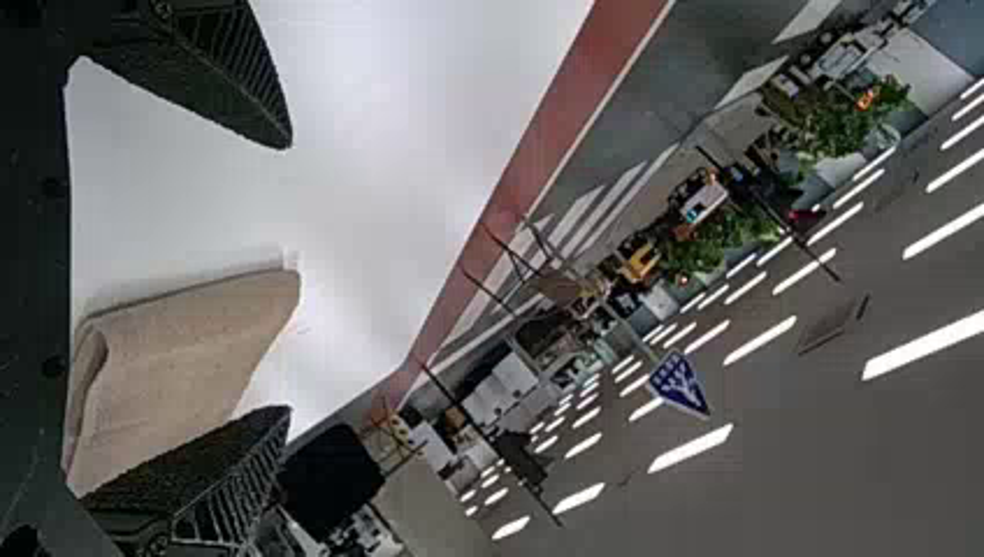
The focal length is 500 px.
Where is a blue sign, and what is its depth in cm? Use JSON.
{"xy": [674, 384], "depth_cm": 353.9}
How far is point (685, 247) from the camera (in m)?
9.357
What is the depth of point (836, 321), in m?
5.128
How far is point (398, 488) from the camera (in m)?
6.279
